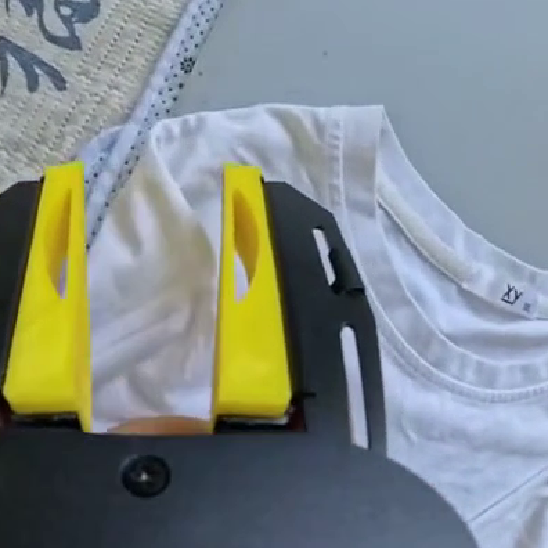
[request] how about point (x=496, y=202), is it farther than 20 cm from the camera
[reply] yes
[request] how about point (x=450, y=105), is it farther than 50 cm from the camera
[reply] no
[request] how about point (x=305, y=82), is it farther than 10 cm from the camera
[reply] yes
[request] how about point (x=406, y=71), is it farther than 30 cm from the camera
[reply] no
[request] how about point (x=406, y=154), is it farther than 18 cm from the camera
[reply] yes
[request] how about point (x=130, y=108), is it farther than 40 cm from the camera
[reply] no
